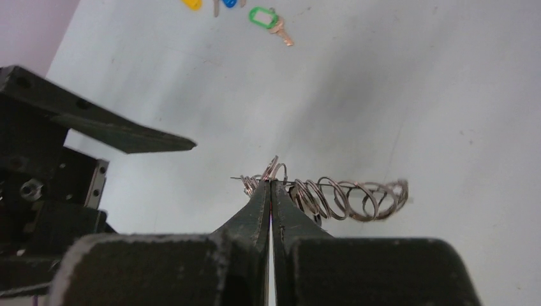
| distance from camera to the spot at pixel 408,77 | 0.303 m |
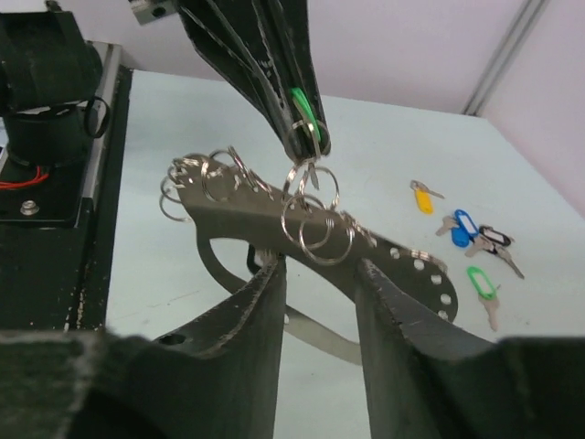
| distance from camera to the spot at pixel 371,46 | 0.732 m |
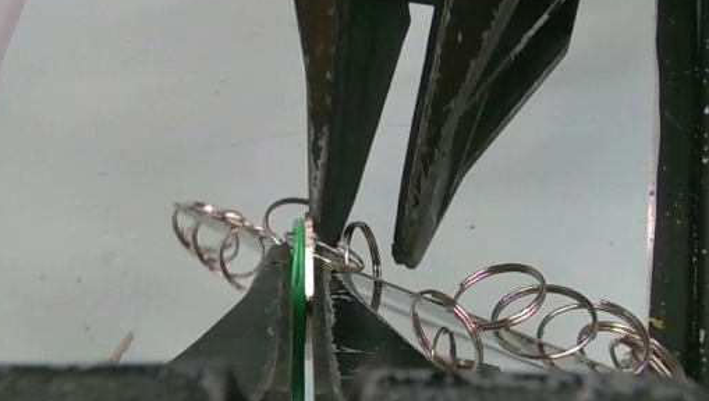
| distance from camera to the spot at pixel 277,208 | 0.473 m |
